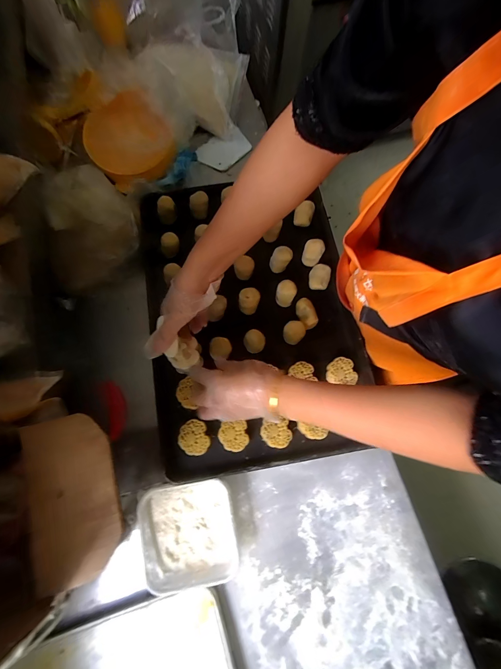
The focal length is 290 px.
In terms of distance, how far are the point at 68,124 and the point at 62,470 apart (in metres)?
0.75

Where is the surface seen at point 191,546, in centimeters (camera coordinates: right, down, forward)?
(-10.4, 37.4, 51.7)

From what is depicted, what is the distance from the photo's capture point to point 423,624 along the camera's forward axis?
20.08 inches

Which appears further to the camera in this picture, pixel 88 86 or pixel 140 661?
pixel 88 86

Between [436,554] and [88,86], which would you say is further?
[436,554]

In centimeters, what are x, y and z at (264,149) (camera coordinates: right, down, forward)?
(1.7, -22.0, 34.9)

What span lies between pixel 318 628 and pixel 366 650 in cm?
8.3

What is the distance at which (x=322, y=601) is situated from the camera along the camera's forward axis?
0.52 meters

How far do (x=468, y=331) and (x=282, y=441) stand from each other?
354 mm

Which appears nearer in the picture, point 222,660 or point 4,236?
point 4,236

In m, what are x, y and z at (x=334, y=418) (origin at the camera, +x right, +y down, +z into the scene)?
(0.105, 0.105, 0.365)

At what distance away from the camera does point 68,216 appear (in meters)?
0.59

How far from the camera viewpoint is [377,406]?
35.5 centimetres

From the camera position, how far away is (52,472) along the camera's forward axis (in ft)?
0.90

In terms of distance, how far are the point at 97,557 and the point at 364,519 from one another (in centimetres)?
48.1

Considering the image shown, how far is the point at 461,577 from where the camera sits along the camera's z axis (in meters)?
1.21

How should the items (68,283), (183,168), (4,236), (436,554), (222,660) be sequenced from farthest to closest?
(436,554) > (183,168) > (68,283) > (222,660) > (4,236)

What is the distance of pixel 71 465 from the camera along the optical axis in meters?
0.28

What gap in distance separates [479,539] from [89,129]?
79.89 inches

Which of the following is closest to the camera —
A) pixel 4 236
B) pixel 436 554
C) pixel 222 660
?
pixel 4 236

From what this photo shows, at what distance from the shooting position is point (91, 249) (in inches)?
23.91

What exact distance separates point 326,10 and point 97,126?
105.2 centimetres

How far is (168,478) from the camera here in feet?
1.63
